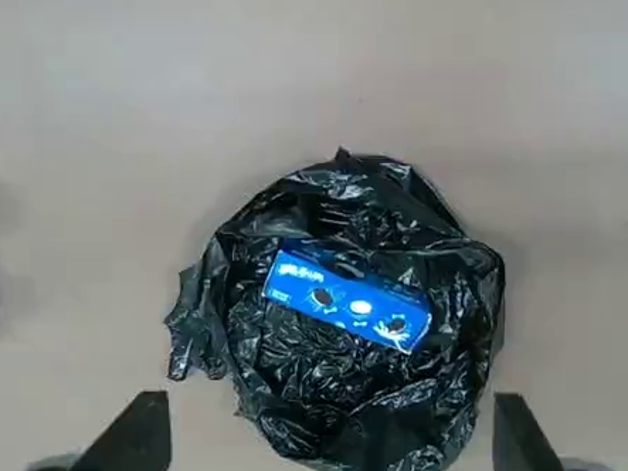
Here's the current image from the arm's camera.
Seen from the camera, pixel x=594, y=100 lies at a depth of 572 millimeters.
The depth of pixel x=498, y=94 is 579 millimeters.
The camera is separated from pixel x=427, y=385 by 635 millimeters.
Pixel x=322, y=430 lies at a distance from pixel x=322, y=413 of about 21 millimeters.
Between pixel x=322, y=413 and pixel x=611, y=124, the more distant from the lens is pixel x=322, y=413.
The range from the camera to pixel x=322, y=430 is 655 millimeters.
The depth of pixel x=535, y=136 is 586 millimeters.
Measured point to point, pixel x=427, y=385 and pixel x=498, y=94 are 339 millimeters apart.
